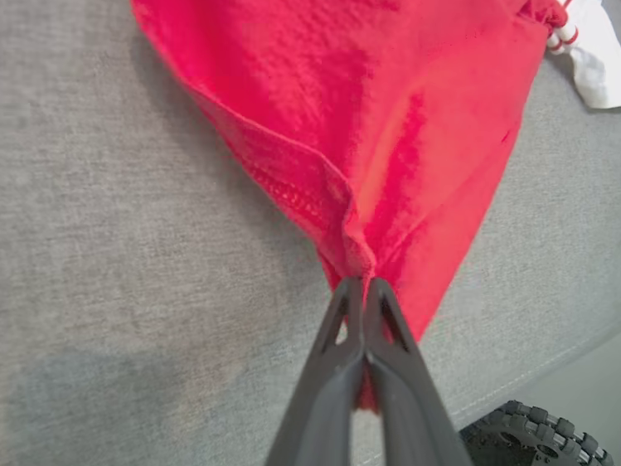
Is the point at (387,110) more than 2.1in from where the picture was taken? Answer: Yes
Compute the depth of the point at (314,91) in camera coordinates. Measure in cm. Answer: 13cm
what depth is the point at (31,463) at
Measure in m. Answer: 0.11m
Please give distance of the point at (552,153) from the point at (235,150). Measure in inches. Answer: 8in
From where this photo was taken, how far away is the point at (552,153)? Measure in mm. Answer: 239mm
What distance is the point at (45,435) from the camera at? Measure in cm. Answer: 11cm
